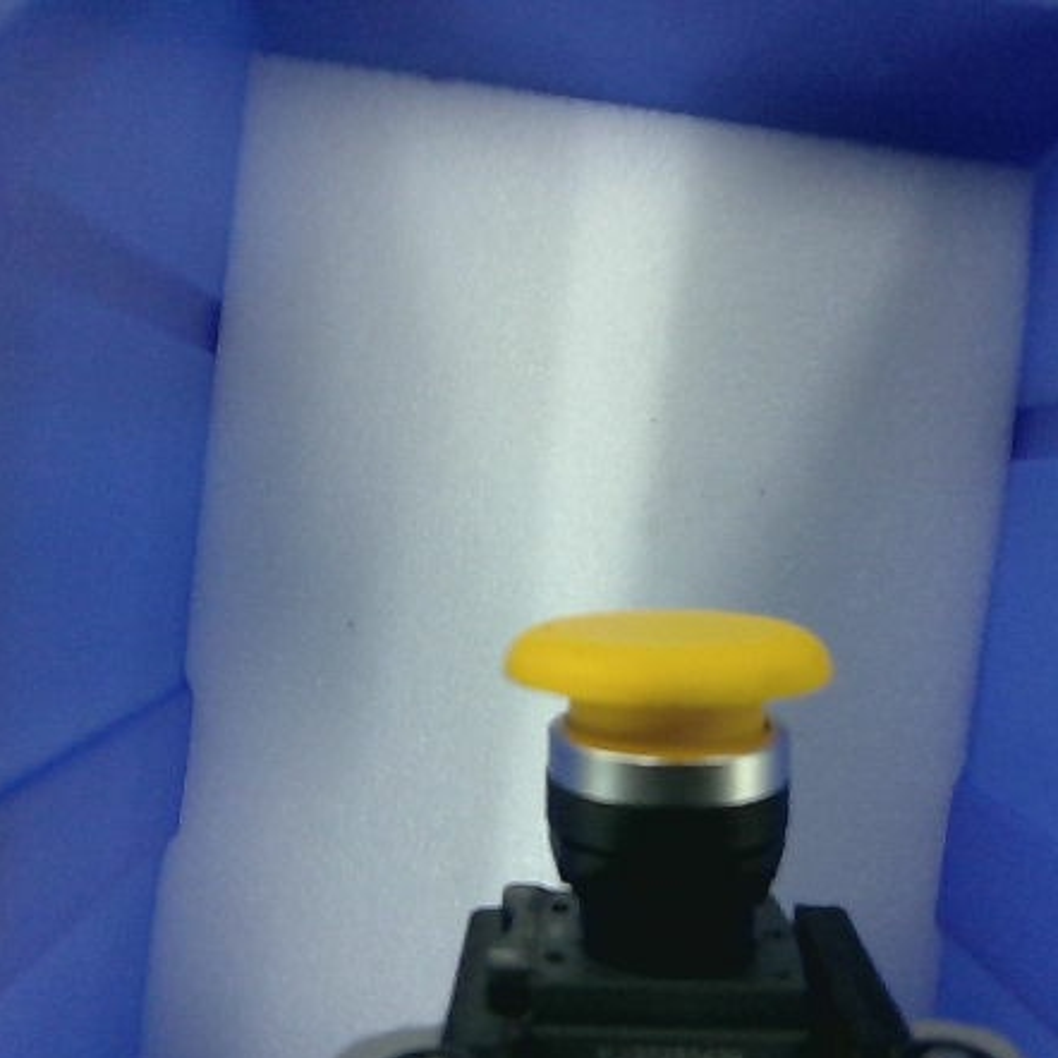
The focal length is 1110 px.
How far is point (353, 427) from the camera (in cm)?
24.0
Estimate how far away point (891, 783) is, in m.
0.250
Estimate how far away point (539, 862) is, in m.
0.248
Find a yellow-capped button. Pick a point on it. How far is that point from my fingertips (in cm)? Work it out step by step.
Where the fingertips would meet: at (656, 975), depth ~ 16.0 cm
Yellow-capped button: at (669, 683), depth ~ 13.2 cm
Ahead = object depth - fingertip depth = 13.2 - 16.0 = -2.8 cm
Right of the fingertips ~ -0.1 cm
Down from the fingertips ~ -4.5 cm
Distance = sqrt(ahead**2 + right**2 + down**2) = sqrt((-2.8)**2 + (-0.1)**2 + (-4.5)**2) = 5.3 cm
